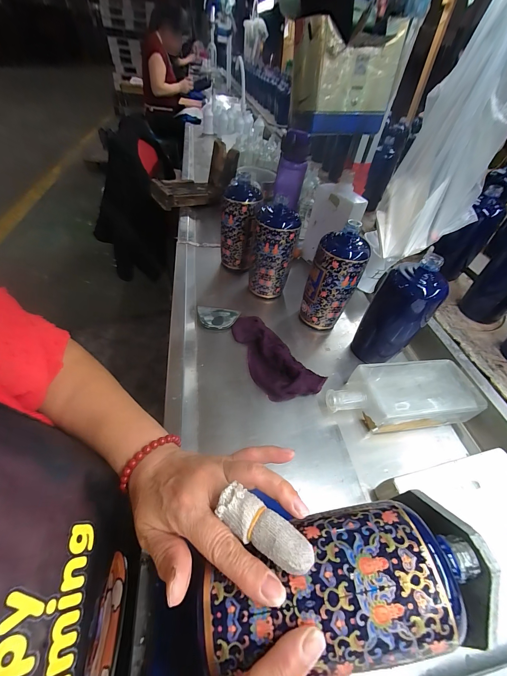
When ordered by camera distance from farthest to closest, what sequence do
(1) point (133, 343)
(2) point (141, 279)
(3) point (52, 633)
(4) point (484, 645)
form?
(2) point (141, 279) → (1) point (133, 343) → (4) point (484, 645) → (3) point (52, 633)

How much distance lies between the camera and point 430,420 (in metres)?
0.384

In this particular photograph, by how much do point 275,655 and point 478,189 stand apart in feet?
1.989

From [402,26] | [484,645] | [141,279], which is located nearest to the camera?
[484,645]

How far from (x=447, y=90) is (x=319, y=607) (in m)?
0.529

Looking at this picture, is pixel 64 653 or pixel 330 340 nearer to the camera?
pixel 64 653

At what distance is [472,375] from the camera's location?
1.425 ft

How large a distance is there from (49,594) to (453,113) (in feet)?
1.950

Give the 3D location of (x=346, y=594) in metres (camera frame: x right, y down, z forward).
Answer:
(0.056, 0.155, 0.163)

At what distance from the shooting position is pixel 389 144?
2.561 ft

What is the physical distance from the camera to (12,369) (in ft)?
0.710

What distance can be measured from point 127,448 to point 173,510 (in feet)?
0.292

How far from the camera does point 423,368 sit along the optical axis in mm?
421

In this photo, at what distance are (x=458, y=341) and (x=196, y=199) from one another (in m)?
0.751

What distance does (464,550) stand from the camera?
0.195 metres

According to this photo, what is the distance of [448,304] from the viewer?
58.6cm

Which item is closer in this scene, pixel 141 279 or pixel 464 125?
pixel 464 125

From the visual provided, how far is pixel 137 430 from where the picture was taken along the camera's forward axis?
26.9cm

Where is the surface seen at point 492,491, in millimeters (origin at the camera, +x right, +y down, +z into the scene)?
(268, 172, 303)

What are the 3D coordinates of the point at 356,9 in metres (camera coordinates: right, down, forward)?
(0.160, -0.507, 0.418)

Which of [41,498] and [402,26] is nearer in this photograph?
[41,498]

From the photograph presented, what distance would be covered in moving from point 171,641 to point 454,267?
0.791 m

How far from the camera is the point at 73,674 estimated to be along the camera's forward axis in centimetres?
16.2
